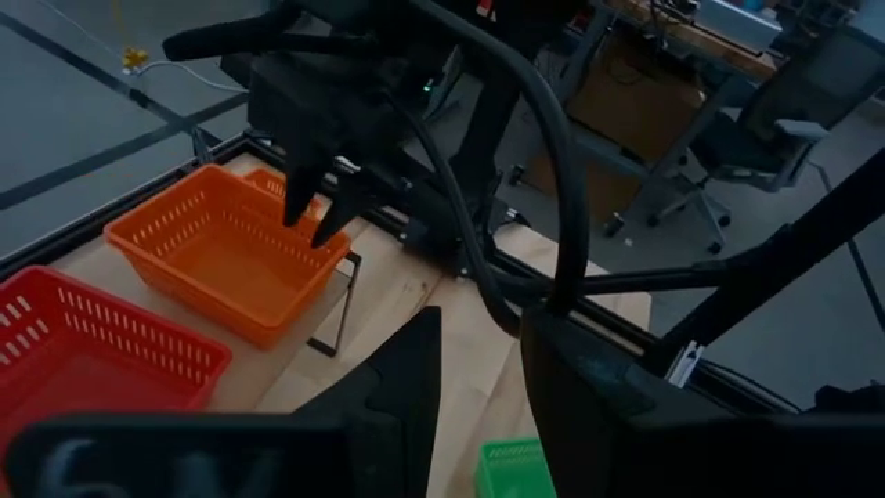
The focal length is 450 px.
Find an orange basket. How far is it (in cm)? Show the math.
Pixel: (210, 248)
Endpoints: (189, 305), (255, 188)
Size in pixels = sqrt((255 - 189)^2 + (305 - 188)^2) = 134 px
Physical size: about 11.9 cm
Distance = focal length * physical size / size in pixels = 450 * 11.9 / 134 = 40.0 cm
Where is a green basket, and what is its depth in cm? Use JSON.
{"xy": [512, 469], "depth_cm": 51.3}
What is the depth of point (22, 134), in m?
1.645
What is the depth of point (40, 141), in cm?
164.9
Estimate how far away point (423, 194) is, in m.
0.284
